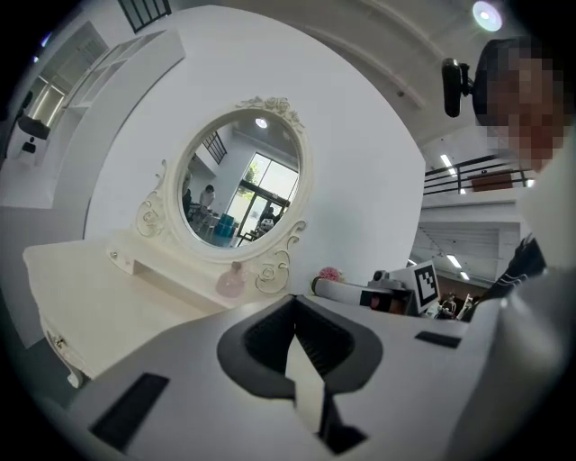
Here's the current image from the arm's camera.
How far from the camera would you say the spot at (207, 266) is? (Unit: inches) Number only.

17.2

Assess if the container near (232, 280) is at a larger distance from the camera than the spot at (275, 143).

No

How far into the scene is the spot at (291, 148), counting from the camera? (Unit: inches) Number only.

19.9

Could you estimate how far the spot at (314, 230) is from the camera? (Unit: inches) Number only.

20.7

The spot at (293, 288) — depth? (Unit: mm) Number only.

512

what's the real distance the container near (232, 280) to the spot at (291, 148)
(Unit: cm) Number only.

54.1

